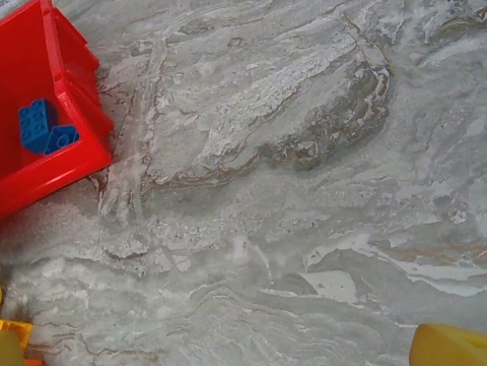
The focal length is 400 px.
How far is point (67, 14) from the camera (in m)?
0.484
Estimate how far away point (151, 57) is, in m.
0.399
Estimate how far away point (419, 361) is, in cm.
9.1
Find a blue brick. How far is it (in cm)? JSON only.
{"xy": [39, 117], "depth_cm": 38.9}
